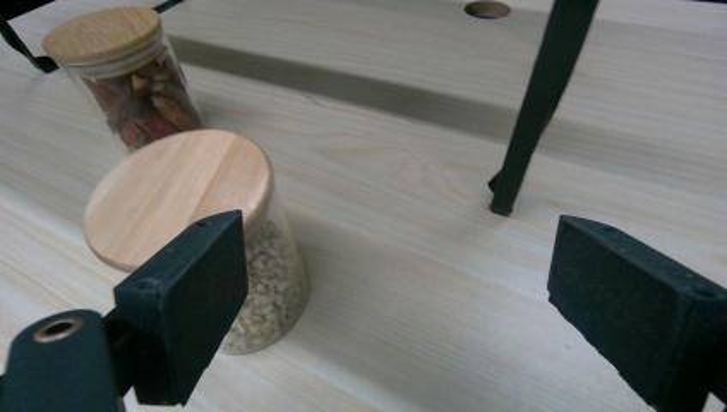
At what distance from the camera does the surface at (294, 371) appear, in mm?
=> 174 mm
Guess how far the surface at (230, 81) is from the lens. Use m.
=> 0.344 m
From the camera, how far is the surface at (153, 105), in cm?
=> 24.5 cm
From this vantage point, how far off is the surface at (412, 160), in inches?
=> 10.2 in
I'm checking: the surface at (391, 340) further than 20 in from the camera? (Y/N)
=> N
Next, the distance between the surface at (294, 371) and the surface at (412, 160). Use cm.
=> 15.4 cm
